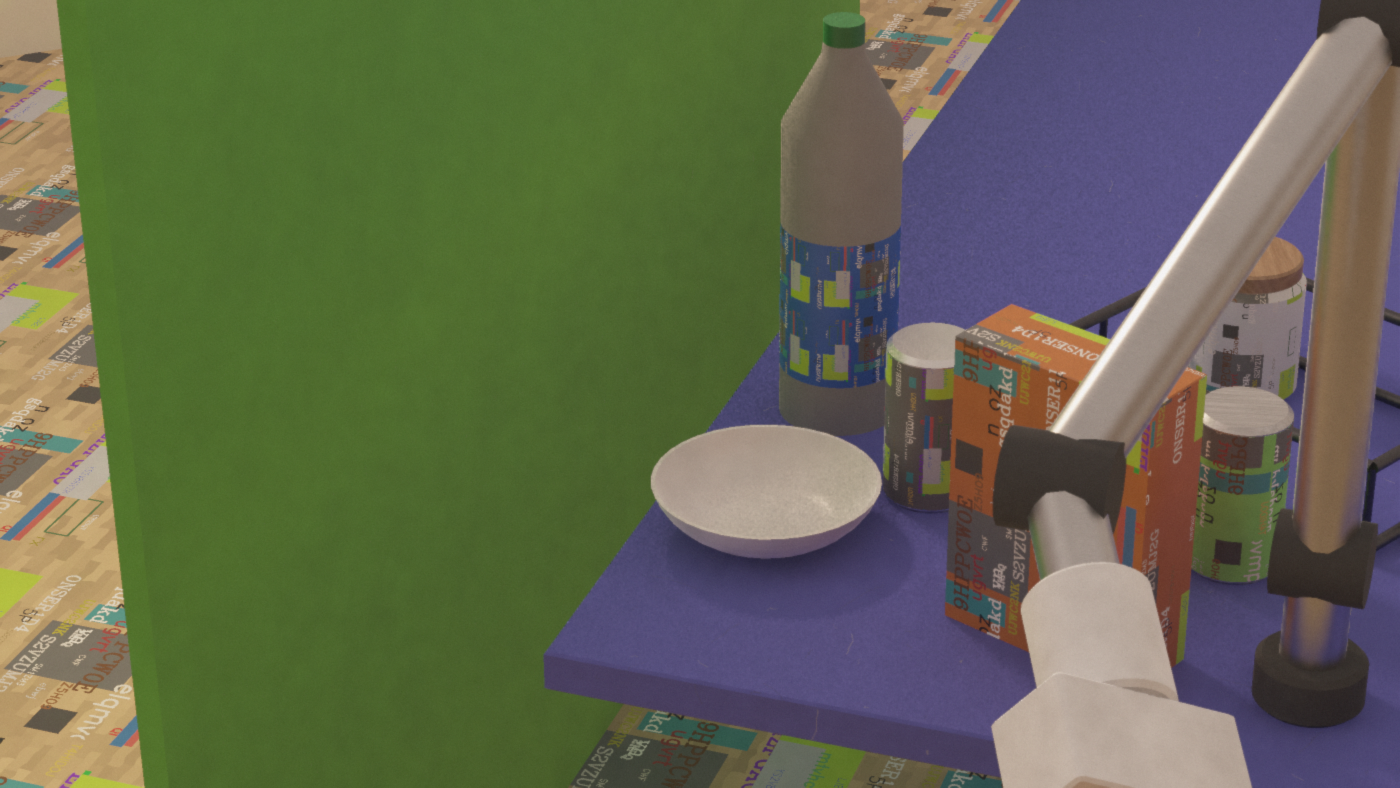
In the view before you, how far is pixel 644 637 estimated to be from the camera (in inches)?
79.14

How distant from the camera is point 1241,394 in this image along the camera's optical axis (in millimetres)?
2047

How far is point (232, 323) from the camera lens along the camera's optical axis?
2.13 m

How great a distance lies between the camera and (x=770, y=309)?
340.3cm

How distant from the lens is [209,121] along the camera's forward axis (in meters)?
2.06

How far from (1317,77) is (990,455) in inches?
15.05

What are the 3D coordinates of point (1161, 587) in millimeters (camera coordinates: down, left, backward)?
(123, -292, -1926)

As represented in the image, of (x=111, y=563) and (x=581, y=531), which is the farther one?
(x=111, y=563)

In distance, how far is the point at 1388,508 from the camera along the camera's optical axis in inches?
84.78

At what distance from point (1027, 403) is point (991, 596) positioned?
15.3cm

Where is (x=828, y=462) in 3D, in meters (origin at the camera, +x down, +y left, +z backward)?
(0.049, -0.092, -2.168)

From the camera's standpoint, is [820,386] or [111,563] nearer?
[820,386]

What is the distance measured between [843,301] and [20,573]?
1456 mm

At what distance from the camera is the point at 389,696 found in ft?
8.25

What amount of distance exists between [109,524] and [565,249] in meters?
0.93

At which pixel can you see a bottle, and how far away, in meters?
[839, 238], 2.176 meters

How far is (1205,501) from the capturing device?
6.696 ft

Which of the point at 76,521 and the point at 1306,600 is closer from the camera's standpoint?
the point at 1306,600
